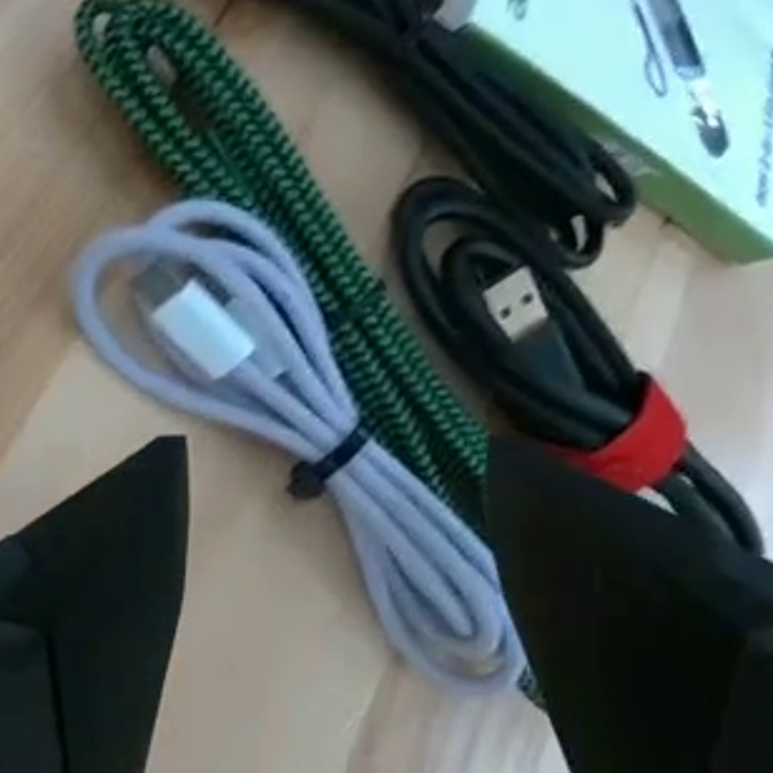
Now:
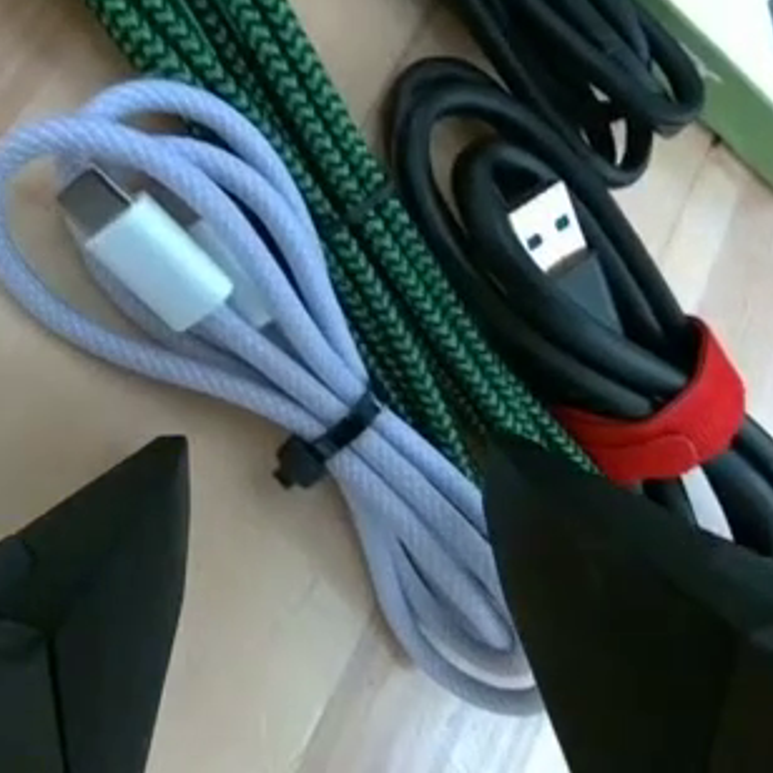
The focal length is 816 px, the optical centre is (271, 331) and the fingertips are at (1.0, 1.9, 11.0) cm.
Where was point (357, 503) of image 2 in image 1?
[351, 515]
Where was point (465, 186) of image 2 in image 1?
[450, 272]
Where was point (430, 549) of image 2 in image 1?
[412, 556]
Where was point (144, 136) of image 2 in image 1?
[192, 239]
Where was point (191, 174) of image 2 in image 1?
[226, 265]
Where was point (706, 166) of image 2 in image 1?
[661, 242]
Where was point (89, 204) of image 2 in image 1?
[152, 287]
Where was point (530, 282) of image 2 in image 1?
[499, 344]
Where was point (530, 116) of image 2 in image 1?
[501, 218]
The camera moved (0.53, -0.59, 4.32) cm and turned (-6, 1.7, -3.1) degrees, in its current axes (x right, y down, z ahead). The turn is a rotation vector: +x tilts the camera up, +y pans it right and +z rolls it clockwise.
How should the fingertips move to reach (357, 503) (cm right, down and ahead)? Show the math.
In image 1: (351, 515)
Lens distortion: small
With the camera's turn undone = (351, 515) rotated by (6, -1.7, 3.1) degrees = (318, 430)
Disparity in y = 430 - 503 = -73 px
Pixels from centre = 430 - 331 = 99 px
Depth = (focal length * move down - pixels from centre * move ahead) / disparity = (816 * (-0.59) - 99 * 4.32) / (-73) = (-481.44 - 427.68) / (-73) = -909.12 / (-73) = 12.5 cm
Right of the camera = (x - centre x) * depth / focal length = (357 - 271) * 12.5 / 816 = 1.3 cm
Down from the camera = (y - centre y) * depth / focal length = (503 - 331) * 12.5 / 816 = 2.6 cm
From the fingertips = (right, down, depth) - fingertips = (1.3, 2.6, 12.5) - (1.0, 1.9, 11.0) = (0.3, 0.7, 1.5) cm
Would closing now pinch that exact spot? maybe
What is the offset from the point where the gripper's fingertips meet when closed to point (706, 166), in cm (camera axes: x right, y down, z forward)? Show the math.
In image 1: (661, 242)
Lens distortion: small
With the camera's turn undone = (661, 242) rotated by (6, -1.7, 3.1) degrees = (644, 177)
Disparity in x = 644 - 706 = -62 px
Pixels from centre = 644 - 271 = 373 px
Depth = (focal length * move right - pixels from centre * move ahead) / disparity = (816 * 0.53 - 373 * 4.32) / (-62) = (432.48 - 1611.36) / (-62) = -1178.88 / (-62) = 19.0 cm
Right of the camera = (x - centre x) * depth / focal length = (706 - 271) * 19.0 / 816 = 10.1 cm
Down from the camera = (y - centre y) * depth / focal length = (166 - 331) * 19.0 / 816 = -3.8 cm
From the fingertips = (right, down, depth) - fingertips = (10.1, -3.8, 19.0) - (1.0, 1.9, 11.0) = (9.1, -5.7, 8.0) cm
Would closing now pinch that exact spot? no
